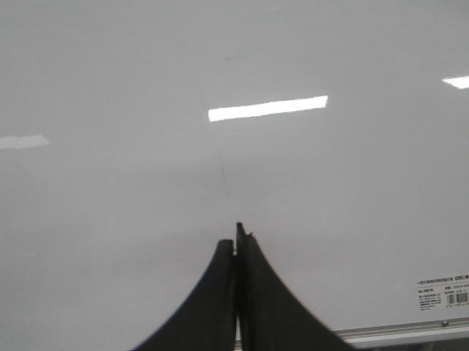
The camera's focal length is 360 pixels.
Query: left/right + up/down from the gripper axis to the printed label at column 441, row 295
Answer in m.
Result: Right: 0.18 m, down: 0.14 m
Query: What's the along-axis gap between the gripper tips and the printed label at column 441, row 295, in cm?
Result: 16 cm
